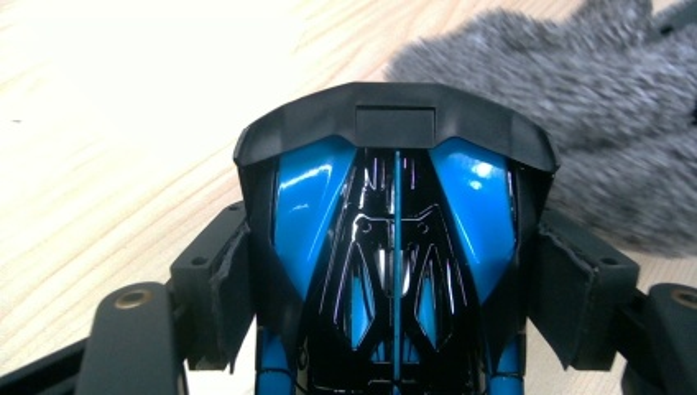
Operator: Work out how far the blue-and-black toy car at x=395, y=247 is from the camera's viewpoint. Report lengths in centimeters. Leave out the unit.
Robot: 7.4
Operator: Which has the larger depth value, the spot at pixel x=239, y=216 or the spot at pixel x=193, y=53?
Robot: spot at pixel x=193, y=53
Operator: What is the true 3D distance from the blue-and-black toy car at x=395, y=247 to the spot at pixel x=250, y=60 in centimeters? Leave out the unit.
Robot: 21.0
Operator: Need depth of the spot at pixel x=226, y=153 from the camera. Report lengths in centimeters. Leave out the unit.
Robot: 20.5
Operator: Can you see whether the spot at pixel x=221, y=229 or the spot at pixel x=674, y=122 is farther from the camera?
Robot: spot at pixel x=674, y=122
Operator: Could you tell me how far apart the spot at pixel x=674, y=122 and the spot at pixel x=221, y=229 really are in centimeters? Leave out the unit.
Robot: 13.3
